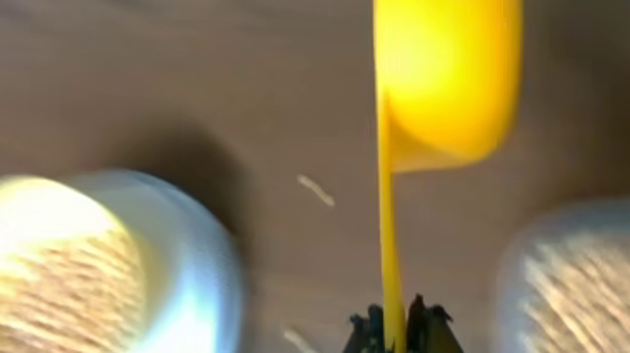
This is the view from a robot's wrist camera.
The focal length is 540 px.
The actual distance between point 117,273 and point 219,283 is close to 5cm.
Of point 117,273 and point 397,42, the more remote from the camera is point 117,273.
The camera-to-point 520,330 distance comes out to 21cm.
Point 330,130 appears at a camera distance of 34cm.
